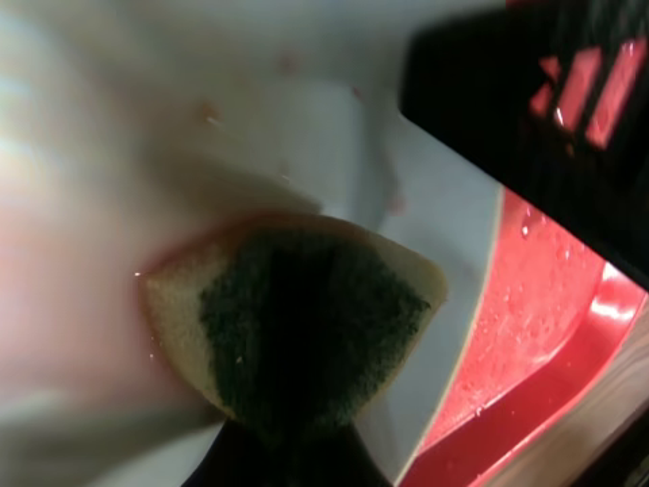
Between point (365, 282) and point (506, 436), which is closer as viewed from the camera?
point (365, 282)

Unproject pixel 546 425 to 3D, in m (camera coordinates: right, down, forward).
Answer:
(0.095, 0.078, 0.194)

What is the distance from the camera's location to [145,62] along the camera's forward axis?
0.189 feet

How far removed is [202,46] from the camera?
0.061 metres

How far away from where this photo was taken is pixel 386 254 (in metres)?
0.080

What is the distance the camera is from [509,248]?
14.7 centimetres

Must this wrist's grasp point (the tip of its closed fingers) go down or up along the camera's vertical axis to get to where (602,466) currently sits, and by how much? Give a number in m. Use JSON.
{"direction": "down", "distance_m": 0.141}

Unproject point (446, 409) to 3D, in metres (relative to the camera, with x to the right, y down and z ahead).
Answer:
(0.045, 0.062, 0.168)

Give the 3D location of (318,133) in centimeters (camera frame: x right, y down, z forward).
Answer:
(-0.1, -2.0, 7.8)

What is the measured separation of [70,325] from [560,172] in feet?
0.256

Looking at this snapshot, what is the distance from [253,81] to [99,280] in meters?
0.039

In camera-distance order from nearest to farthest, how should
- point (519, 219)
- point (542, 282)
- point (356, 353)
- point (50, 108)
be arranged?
point (50, 108)
point (356, 353)
point (519, 219)
point (542, 282)

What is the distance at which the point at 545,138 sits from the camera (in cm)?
6.9

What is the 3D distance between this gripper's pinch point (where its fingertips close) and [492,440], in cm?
12.6

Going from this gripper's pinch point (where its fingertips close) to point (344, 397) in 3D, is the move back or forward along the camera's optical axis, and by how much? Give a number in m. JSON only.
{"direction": "back", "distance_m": 0.023}

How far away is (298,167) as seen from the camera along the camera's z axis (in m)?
0.079

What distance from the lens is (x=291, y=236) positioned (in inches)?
3.00

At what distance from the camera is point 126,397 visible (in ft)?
0.248

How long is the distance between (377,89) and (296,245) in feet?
0.106

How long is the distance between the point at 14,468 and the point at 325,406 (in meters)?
0.054

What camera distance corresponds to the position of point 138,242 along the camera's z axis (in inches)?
2.58

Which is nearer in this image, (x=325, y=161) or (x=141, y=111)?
(x=141, y=111)

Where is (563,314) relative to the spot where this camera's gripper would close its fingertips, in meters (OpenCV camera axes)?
(0.111, -0.003, 0.102)

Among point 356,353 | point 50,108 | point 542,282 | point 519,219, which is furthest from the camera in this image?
point 542,282

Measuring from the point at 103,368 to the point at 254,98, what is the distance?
0.168 feet

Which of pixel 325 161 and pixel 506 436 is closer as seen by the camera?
pixel 325 161
